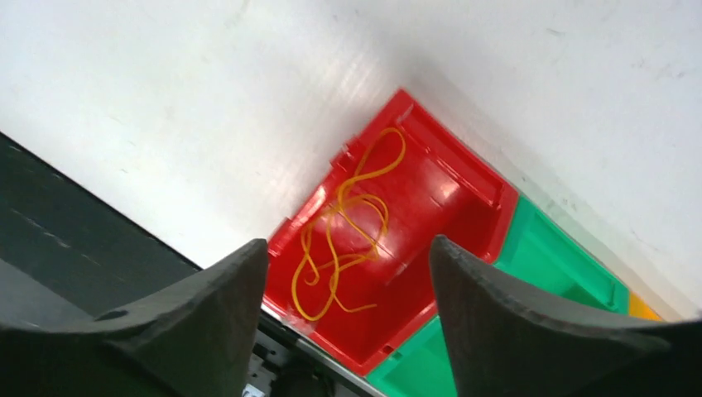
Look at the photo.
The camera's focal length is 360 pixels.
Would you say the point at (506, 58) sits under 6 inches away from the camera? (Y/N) N
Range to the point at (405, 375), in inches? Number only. 11.3
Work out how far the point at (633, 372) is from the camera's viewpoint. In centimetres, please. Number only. 4.8
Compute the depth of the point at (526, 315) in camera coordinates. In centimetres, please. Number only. 7.1
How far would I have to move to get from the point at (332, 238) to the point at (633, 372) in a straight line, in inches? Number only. 11.1
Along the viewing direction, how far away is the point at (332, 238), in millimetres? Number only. 324
